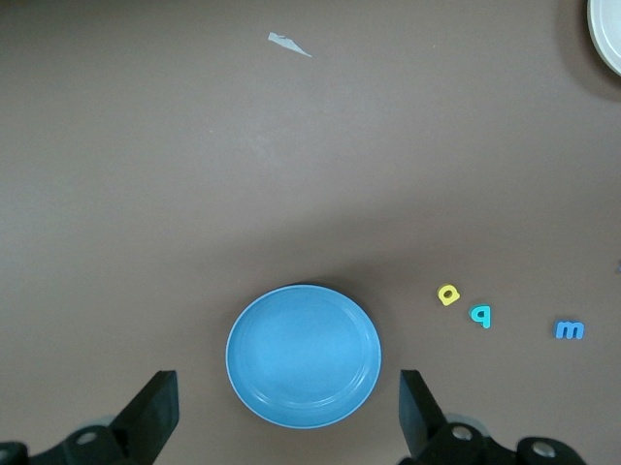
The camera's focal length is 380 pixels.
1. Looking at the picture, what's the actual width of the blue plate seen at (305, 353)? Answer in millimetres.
I'd say 196 millimetres.
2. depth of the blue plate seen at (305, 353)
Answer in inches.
19.5 inches.
